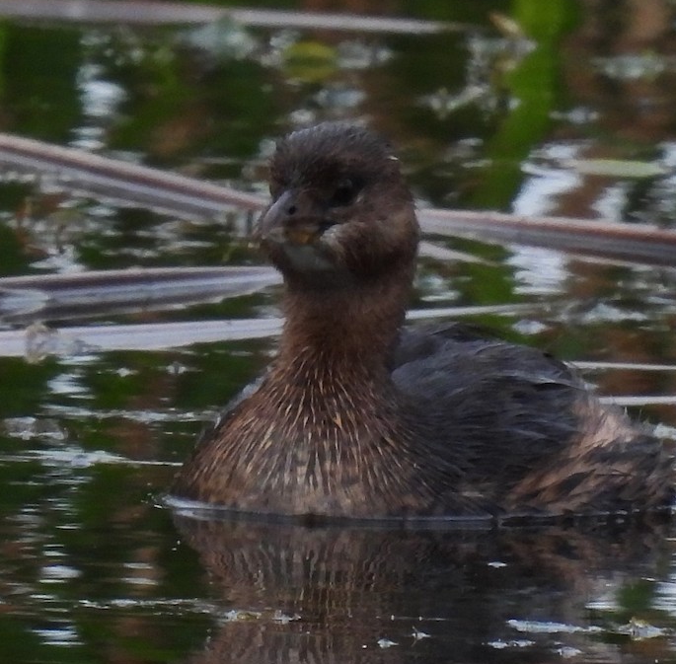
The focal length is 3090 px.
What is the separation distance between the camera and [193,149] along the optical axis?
1076cm

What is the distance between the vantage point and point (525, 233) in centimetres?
907

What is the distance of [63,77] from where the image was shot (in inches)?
470

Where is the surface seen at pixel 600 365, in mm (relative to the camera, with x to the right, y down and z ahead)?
(692, 88, 8139)

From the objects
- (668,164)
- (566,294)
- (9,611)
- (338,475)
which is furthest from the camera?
(668,164)

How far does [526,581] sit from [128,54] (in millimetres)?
6327

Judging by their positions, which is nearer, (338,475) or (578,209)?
(338,475)

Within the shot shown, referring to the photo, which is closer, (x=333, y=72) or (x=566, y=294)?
(x=566, y=294)

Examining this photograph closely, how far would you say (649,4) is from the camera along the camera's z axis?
1379 centimetres

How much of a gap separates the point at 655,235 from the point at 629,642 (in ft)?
10.1

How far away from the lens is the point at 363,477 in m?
7.05

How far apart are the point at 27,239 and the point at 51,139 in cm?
150

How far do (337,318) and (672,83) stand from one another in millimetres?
5095

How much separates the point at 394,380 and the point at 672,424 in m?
0.71

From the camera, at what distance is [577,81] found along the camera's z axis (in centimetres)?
1215

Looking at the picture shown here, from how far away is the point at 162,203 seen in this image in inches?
376

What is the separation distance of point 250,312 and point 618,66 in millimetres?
4144

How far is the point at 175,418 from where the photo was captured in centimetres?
764

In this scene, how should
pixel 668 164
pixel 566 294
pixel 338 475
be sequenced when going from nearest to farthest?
pixel 338 475 → pixel 566 294 → pixel 668 164

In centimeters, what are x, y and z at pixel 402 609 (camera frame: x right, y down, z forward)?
(13, 55, 611)

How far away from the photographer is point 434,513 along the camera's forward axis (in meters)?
7.05

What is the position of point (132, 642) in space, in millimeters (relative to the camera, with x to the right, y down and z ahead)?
(-379, 574, 5720)
